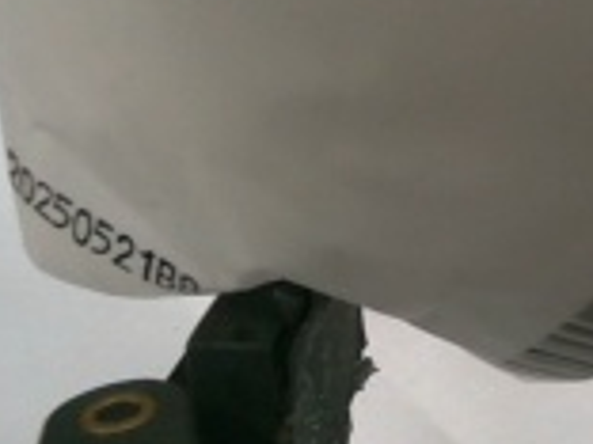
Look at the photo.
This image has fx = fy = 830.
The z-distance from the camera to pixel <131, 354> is 17.4 cm.
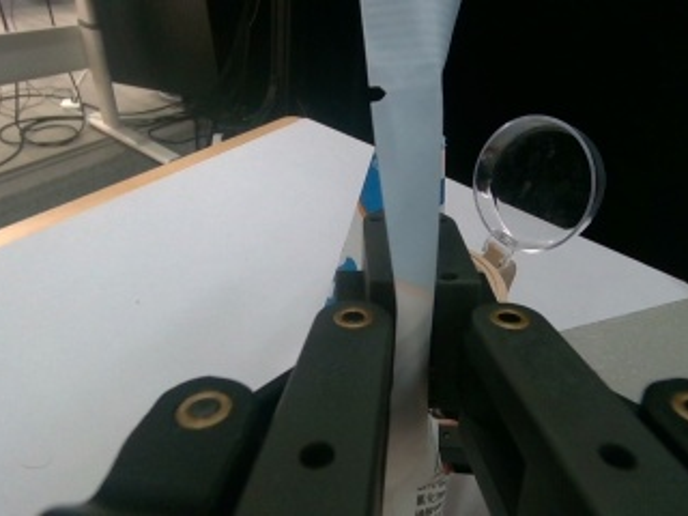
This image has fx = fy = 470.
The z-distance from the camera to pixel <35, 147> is 172.0 cm.
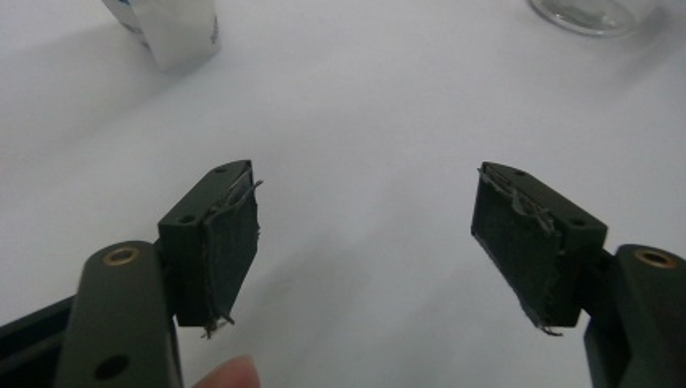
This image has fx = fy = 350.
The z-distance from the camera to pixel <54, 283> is 12.3 cm.
